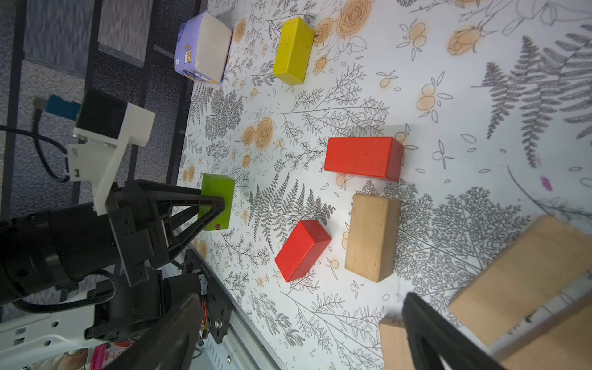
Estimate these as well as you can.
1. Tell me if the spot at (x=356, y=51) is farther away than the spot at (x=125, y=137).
yes
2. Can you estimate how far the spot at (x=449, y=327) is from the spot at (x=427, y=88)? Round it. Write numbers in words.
sixteen centimetres
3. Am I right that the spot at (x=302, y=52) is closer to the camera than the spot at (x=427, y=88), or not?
no
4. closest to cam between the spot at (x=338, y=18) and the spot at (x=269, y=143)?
the spot at (x=338, y=18)
